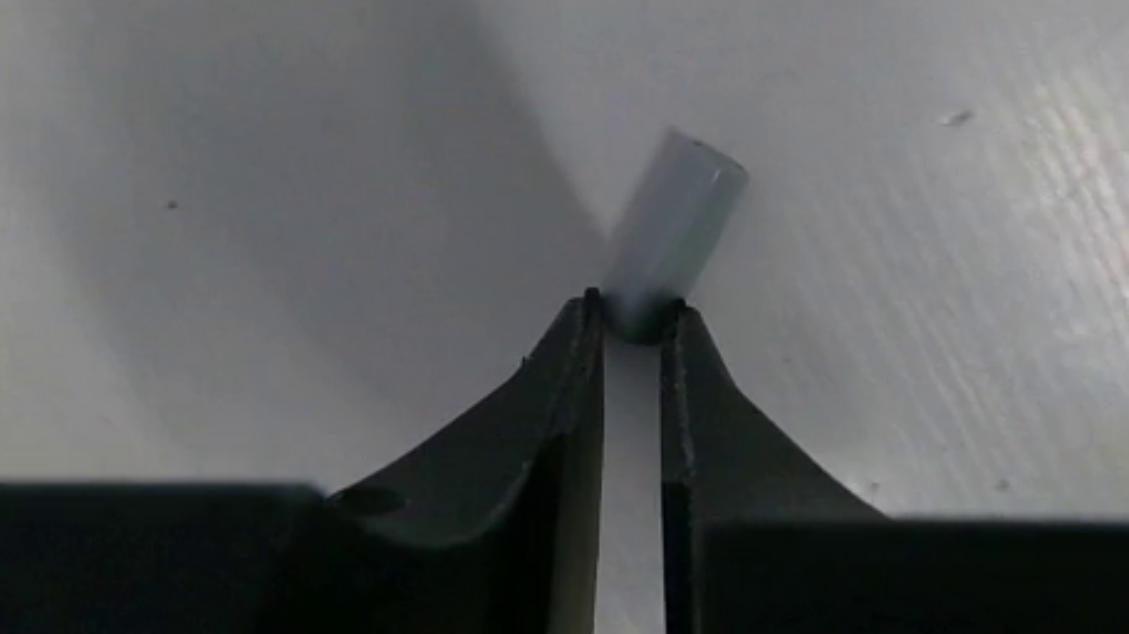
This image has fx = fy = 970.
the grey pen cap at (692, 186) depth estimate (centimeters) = 15
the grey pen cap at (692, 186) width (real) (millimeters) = 14
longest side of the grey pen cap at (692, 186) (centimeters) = 3
